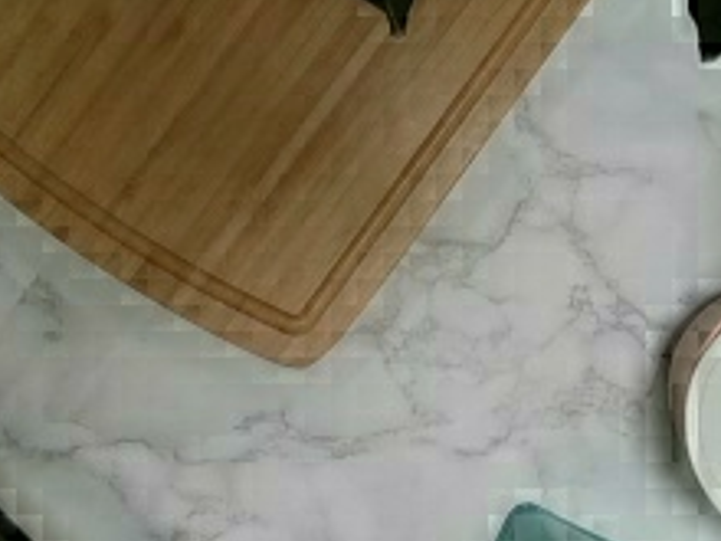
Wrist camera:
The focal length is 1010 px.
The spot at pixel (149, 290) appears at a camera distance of 48.9 cm.
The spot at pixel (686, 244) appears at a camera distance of 50.5 cm.
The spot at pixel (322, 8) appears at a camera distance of 48.2 cm.
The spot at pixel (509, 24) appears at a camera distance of 48.2 cm.
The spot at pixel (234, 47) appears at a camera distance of 48.2 cm.
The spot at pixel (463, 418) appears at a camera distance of 50.8 cm.
